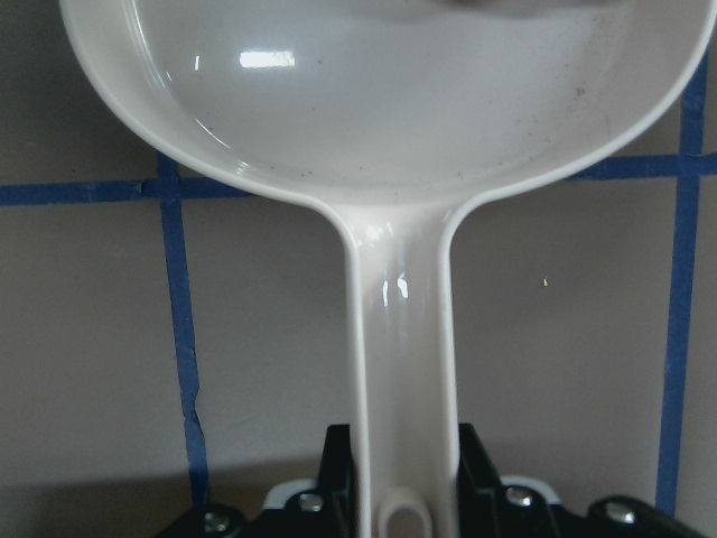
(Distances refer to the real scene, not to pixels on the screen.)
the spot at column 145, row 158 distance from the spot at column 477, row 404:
20 centimetres.
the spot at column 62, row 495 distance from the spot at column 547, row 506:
27 centimetres.
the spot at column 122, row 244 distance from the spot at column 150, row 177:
4 centimetres.
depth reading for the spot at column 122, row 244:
25 centimetres.
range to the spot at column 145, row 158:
25 centimetres.
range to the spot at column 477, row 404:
26 centimetres.
